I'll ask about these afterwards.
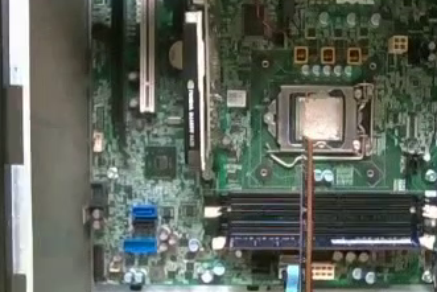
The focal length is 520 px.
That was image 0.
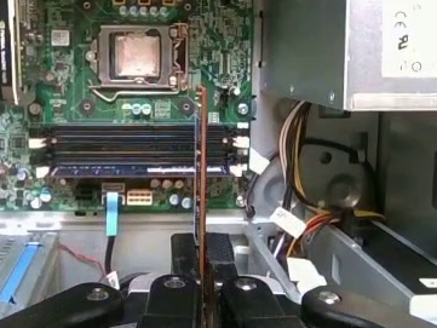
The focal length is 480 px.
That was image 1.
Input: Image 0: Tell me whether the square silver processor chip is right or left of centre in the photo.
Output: Right
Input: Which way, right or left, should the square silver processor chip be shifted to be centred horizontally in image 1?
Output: Right
